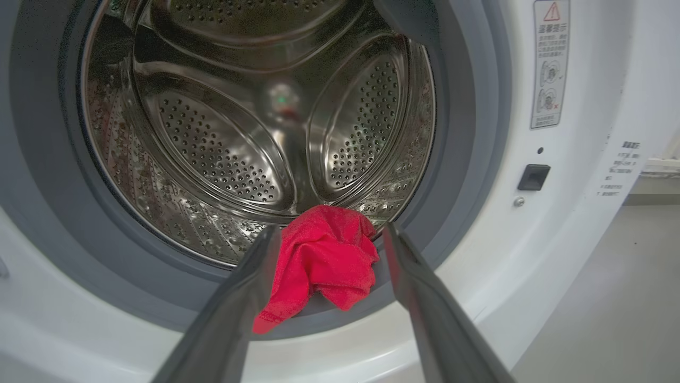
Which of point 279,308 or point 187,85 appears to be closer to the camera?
point 279,308

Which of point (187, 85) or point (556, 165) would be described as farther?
point (187, 85)

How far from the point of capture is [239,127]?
0.49 m

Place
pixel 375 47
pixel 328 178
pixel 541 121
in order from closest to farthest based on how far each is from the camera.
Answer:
1. pixel 541 121
2. pixel 375 47
3. pixel 328 178

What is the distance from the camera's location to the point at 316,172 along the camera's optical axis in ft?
1.76

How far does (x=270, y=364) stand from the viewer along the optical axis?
25.6cm

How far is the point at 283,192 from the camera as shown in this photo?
1.830 ft

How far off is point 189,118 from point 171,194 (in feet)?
0.47

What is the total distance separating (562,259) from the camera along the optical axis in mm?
227

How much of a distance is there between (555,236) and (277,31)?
468 millimetres

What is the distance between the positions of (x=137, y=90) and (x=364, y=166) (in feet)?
1.42

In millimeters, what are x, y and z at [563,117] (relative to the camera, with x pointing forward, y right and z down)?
(180, 161, -63)

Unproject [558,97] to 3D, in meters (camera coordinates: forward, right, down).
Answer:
(0.172, 0.150, -0.074)

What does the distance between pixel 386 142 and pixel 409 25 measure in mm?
333

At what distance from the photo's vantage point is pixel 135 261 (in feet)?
0.68

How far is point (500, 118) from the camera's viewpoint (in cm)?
17.2

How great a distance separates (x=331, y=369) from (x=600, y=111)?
12.73 inches

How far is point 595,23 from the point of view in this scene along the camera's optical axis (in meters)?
0.15

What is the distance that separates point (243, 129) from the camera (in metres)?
0.49

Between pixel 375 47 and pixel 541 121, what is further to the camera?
pixel 375 47

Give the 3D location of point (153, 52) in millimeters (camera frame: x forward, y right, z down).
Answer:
(408, -307, -249)

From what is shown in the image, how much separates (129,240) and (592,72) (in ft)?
1.22

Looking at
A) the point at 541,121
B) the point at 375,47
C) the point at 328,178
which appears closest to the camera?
the point at 541,121
